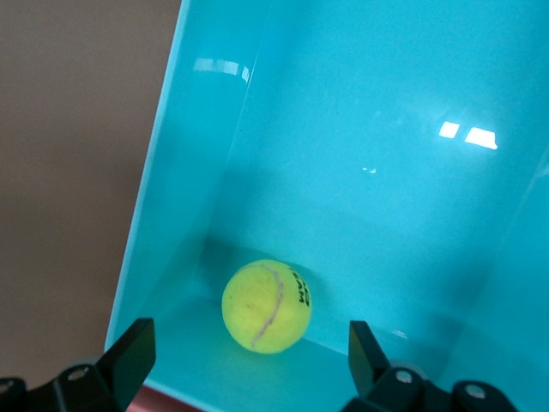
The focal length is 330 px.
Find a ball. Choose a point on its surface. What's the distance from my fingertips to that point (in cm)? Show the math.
Where the fingertips would meet: at (254, 328), depth ~ 16.4 cm
Ball: at (267, 306), depth ~ 21.6 cm
Forward = object depth - fingertip depth = 21.6 - 16.4 = 5.2 cm
Right of the fingertips ~ 0.5 cm
Down from the fingertips ~ 0.5 cm
Distance = sqrt(forward**2 + right**2 + down**2) = sqrt(5.2**2 + 0.5**2 + 0.5**2) = 5.2 cm
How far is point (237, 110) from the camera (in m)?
0.245
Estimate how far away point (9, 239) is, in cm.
31.3
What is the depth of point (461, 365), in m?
0.244
